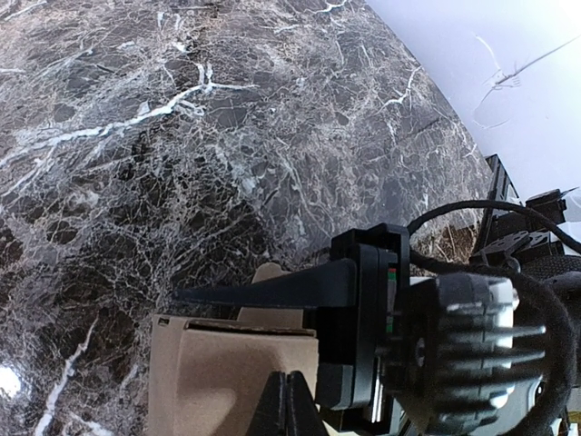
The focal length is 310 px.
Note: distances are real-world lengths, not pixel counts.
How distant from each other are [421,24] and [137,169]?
0.543m

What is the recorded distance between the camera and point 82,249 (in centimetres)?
15.7

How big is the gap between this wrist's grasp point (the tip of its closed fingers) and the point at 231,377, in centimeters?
1.9

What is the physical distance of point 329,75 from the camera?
31.1 cm

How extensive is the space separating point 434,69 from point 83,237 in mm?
605

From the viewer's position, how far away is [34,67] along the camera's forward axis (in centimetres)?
16.1

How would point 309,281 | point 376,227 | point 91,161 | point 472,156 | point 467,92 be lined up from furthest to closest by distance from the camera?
1. point 467,92
2. point 472,156
3. point 91,161
4. point 376,227
5. point 309,281

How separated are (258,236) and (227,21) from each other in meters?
0.217

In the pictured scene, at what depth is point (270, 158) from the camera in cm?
24.1

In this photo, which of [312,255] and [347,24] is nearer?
[312,255]

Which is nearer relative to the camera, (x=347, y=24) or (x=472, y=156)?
(x=347, y=24)

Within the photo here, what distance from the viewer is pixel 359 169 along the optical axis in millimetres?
289

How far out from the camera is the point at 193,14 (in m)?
0.246

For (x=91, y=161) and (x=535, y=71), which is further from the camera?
(x=535, y=71)

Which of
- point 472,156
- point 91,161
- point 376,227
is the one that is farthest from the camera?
point 472,156

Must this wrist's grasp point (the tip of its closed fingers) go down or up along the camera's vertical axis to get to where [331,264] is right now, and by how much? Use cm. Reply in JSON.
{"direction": "up", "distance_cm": 3.6}

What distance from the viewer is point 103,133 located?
181 millimetres

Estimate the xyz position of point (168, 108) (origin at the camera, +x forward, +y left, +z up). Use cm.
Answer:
(20.9, 8.4, 8.2)

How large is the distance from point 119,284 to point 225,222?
0.081 metres

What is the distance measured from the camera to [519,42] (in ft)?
1.215

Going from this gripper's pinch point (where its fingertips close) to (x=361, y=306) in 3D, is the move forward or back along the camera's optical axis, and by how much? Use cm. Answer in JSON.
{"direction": "forward", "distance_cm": 2.9}

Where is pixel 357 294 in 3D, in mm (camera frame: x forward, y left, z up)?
(124, -31, -31)

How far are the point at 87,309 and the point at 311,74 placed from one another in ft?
0.943

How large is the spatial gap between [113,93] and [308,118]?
16.9 cm

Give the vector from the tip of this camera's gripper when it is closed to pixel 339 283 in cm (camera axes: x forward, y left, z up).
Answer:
(3.0, -2.1, 2.8)

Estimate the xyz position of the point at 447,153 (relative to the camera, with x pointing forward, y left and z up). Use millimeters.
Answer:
(398, -236, 95)

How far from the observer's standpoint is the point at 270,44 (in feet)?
0.928
